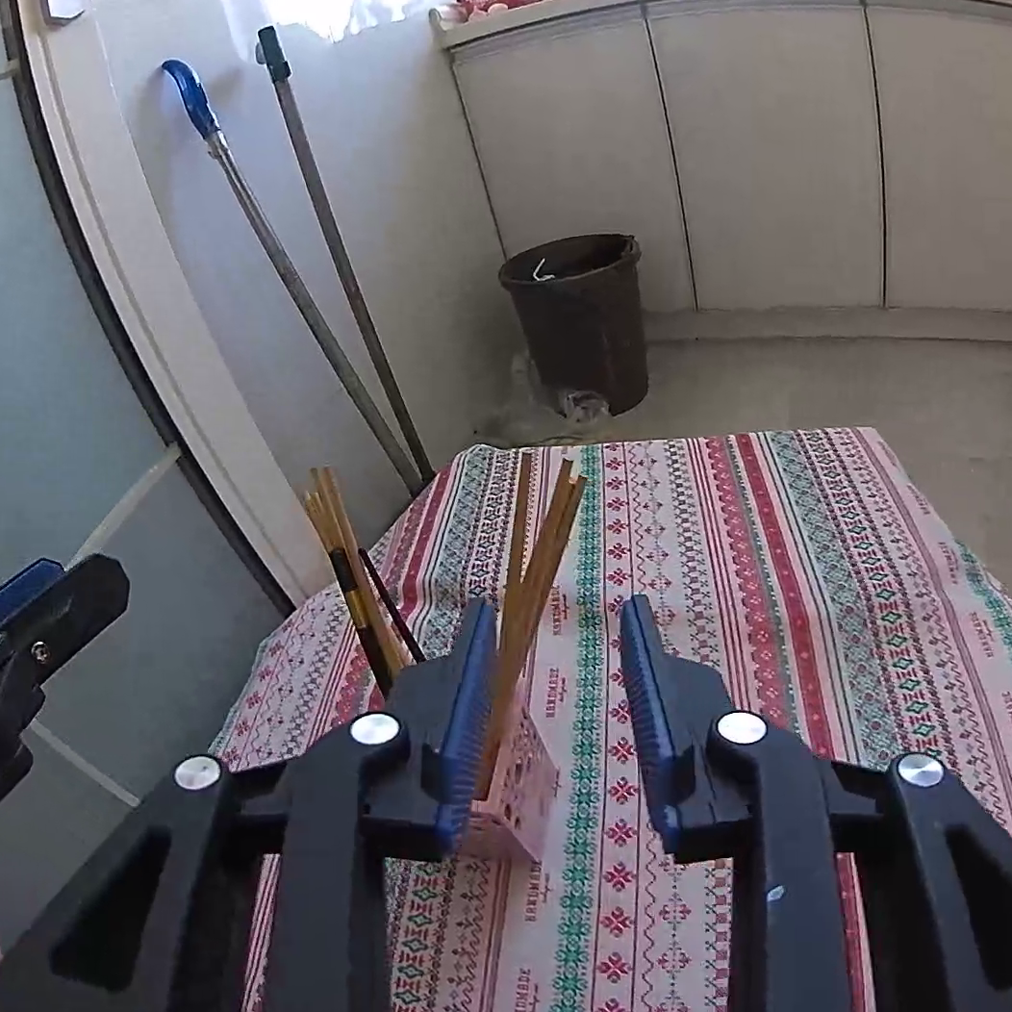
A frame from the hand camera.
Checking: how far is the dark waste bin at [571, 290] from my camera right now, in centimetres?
about 93.9cm

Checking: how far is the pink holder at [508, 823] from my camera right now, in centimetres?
about 25.5cm

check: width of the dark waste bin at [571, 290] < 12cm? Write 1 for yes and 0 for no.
0

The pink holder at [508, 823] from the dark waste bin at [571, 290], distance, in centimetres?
about 83.1cm

